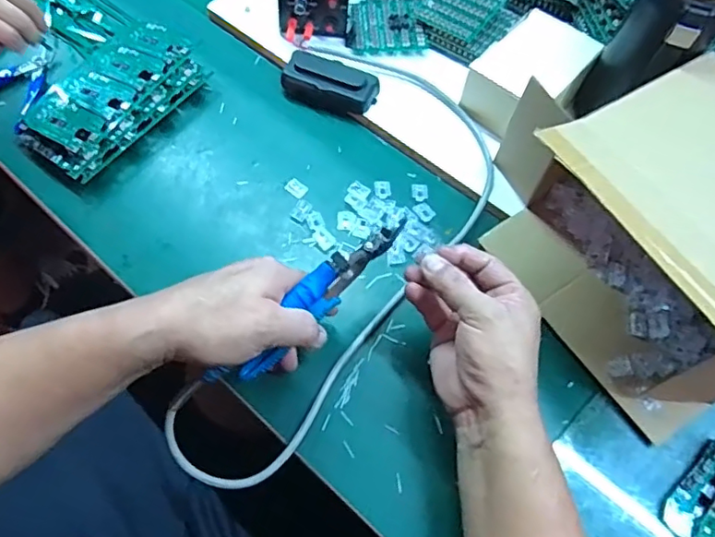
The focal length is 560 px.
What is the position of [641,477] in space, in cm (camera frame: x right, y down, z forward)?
(22.4, 16.4, 47.3)

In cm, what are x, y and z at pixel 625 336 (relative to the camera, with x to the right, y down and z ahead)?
(23.2, 5.8, 51.1)

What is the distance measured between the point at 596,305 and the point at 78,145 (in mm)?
520

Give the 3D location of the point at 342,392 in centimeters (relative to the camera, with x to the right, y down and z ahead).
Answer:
(-1.3, 10.5, 48.8)

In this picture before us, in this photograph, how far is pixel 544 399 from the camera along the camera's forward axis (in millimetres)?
503

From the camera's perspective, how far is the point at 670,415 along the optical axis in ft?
1.585

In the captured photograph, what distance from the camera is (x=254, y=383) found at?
0.506m

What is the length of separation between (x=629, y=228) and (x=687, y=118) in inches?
6.10

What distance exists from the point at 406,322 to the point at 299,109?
0.273 meters

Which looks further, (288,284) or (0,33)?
(0,33)

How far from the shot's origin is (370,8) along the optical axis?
0.664m

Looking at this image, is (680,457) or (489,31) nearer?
(680,457)

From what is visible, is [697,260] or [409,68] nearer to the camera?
[697,260]

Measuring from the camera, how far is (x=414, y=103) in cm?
61.1

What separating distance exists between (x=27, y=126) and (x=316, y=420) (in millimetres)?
422

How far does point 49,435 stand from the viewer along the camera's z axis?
0.381m

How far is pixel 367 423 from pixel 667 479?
0.238 meters

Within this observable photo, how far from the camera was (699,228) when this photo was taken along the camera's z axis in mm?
446

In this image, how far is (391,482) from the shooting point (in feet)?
1.520

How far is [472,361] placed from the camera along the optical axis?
39.9 centimetres

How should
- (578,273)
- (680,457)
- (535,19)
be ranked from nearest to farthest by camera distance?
1. (680,457)
2. (578,273)
3. (535,19)

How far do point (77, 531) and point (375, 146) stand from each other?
1.610 feet

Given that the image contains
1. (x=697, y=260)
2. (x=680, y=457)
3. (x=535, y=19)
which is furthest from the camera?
(x=535, y=19)
